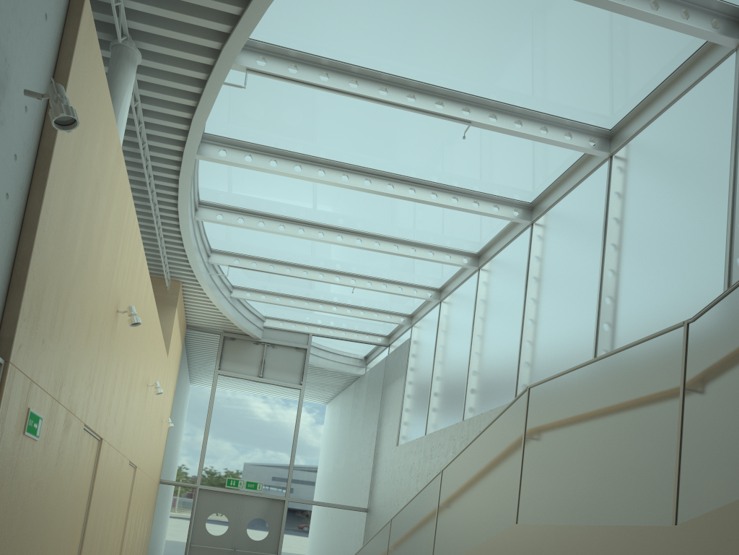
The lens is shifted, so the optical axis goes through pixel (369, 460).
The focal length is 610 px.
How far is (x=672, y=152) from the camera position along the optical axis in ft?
19.0

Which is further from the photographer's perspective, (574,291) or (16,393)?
(574,291)

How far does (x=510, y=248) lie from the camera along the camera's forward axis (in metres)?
9.00

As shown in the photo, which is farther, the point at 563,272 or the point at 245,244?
the point at 245,244

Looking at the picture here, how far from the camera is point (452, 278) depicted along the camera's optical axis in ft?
36.4

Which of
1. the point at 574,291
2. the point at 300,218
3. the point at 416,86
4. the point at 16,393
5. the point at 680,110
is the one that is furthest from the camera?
the point at 300,218

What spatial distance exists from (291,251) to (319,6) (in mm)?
5274

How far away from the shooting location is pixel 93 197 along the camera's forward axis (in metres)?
4.08

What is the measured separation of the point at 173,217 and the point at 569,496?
7.04m

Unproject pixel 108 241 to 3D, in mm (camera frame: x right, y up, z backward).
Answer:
(-2014, 1692, -4732)

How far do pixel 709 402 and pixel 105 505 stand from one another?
5808 millimetres

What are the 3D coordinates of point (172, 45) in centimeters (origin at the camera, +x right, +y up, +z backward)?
(-168, 353, -522)

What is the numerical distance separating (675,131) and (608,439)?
4.07 metres

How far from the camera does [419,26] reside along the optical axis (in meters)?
5.43

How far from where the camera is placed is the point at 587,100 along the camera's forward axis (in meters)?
6.24

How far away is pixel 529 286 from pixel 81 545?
20.6 ft

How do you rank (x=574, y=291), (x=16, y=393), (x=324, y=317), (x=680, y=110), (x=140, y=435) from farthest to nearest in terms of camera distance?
(x=324, y=317) > (x=140, y=435) > (x=574, y=291) > (x=680, y=110) > (x=16, y=393)

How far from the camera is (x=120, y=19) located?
481cm

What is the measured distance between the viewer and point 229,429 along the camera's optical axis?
13.8 m

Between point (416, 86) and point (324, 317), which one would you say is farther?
point (324, 317)

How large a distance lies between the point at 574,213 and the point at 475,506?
173 inches

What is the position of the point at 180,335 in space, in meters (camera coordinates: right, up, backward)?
(-3.84, 2.54, -12.43)

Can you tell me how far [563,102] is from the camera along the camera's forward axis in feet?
20.7
